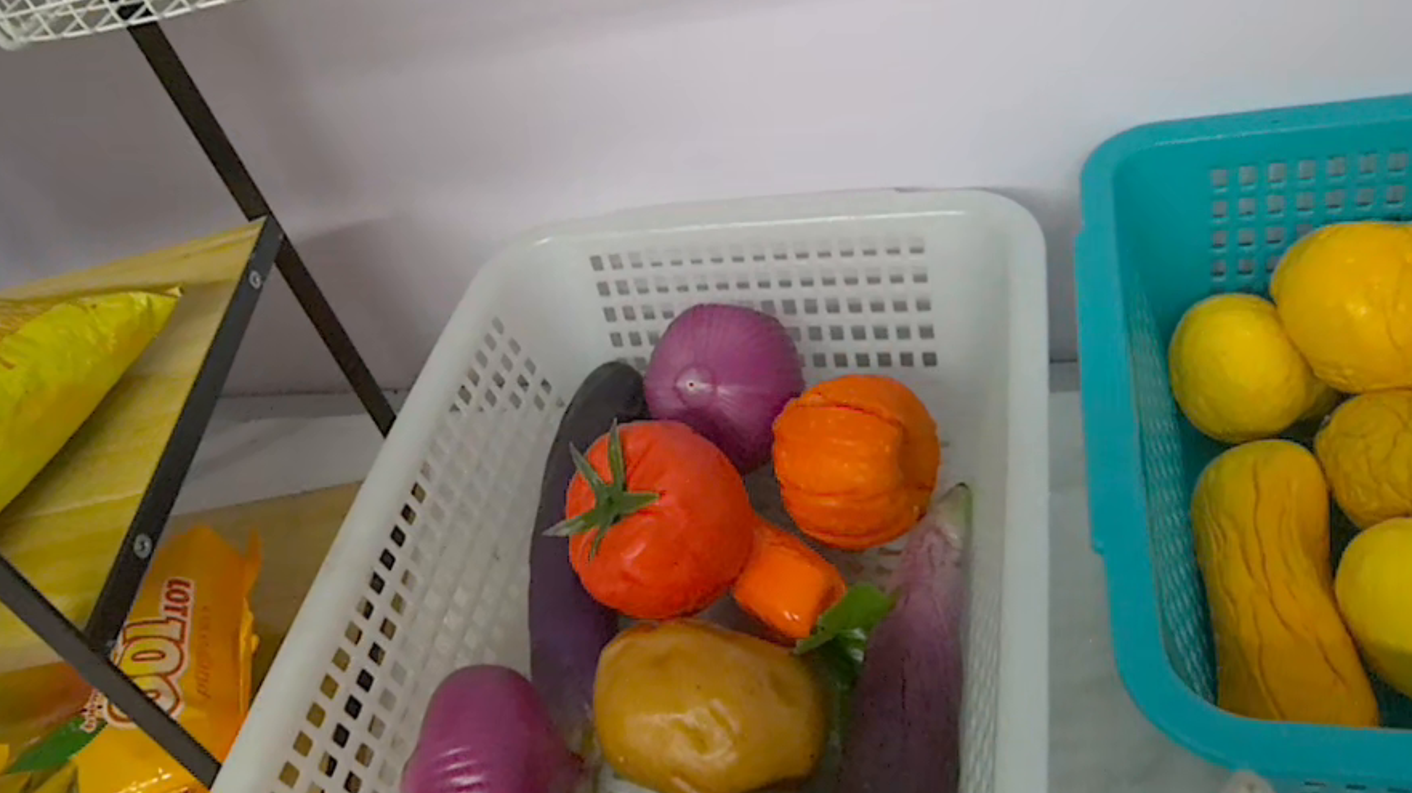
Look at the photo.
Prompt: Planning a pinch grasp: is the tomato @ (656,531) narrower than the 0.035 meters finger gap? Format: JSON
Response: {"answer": false}

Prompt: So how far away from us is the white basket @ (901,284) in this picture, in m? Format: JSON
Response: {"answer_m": 0.485}

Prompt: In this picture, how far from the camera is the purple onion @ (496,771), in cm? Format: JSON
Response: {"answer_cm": 37.8}

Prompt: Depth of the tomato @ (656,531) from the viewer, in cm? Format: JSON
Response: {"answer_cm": 40.7}

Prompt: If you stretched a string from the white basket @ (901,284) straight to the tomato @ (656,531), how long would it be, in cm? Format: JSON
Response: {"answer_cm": 16.1}

